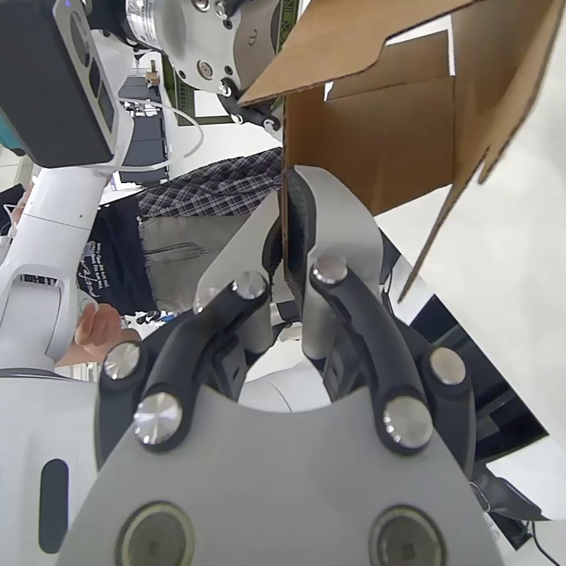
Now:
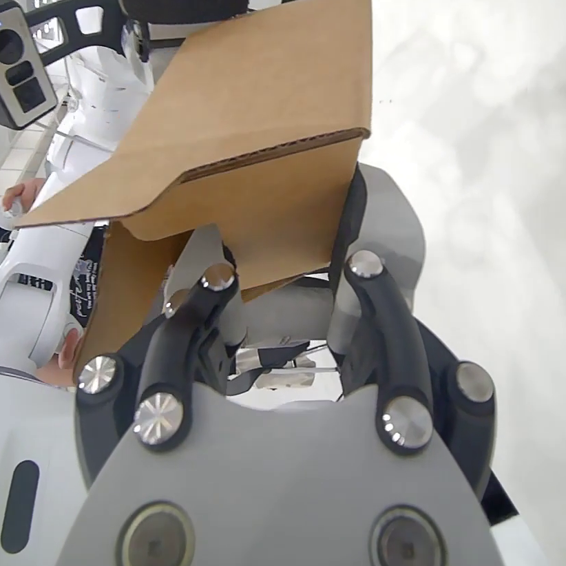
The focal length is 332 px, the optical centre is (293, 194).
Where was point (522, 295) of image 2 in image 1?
[549, 227]
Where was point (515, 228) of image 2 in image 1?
[537, 155]
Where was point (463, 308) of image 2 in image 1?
[484, 247]
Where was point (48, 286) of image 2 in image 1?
[55, 283]
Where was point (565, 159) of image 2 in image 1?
out of view
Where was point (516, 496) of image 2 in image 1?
[554, 429]
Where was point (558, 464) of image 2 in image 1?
out of view
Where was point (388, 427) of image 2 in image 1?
on the gripper
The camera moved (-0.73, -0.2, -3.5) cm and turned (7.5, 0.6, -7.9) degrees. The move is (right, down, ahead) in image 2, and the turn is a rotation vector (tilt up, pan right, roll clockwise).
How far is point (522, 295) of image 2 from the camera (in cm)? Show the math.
In image 1: (549, 227)
Lens distortion: too large to triangulate
Depth by eye: about 31.1 cm
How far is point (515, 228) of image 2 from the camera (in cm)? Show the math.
In image 1: (537, 155)
Lens distortion: too large to triangulate
Depth by eye: about 31.9 cm
